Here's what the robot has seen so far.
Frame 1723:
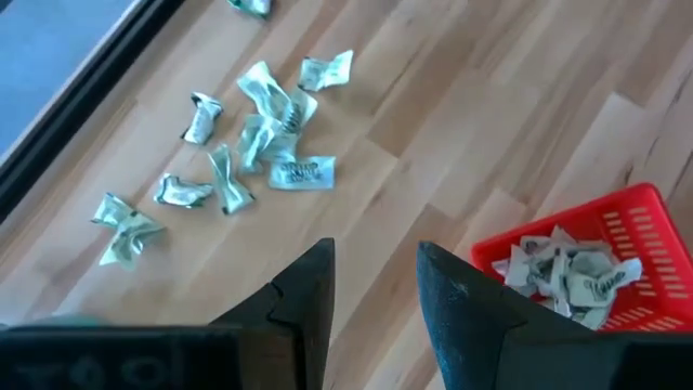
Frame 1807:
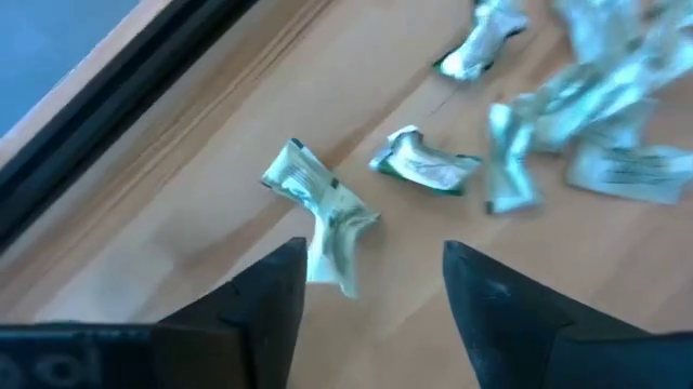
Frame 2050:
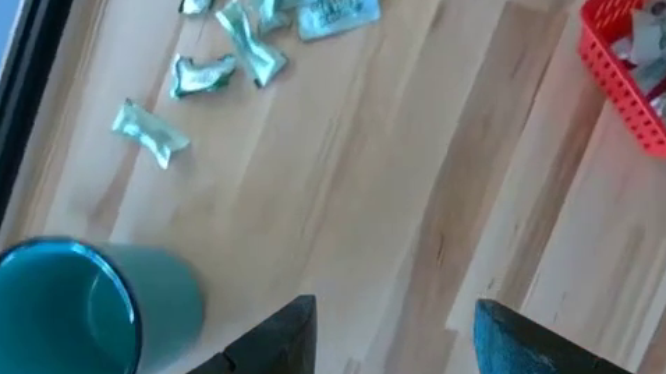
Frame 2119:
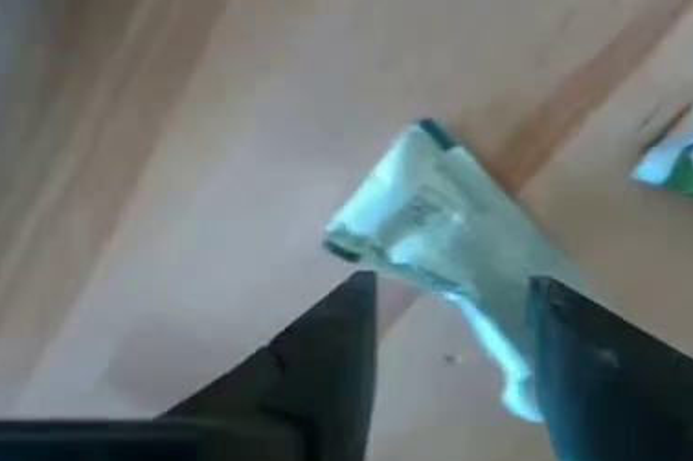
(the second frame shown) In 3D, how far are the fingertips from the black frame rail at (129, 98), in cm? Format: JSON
{"answer_cm": 16.2}
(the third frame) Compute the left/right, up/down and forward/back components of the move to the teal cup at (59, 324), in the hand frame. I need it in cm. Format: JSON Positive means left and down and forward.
{"left_cm": 22.7, "down_cm": 10.8, "forward_cm": 18.4}
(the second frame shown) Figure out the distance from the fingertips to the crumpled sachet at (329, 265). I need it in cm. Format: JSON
{"answer_cm": 5.5}
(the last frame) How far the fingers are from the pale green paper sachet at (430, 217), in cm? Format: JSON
{"answer_cm": 1.8}
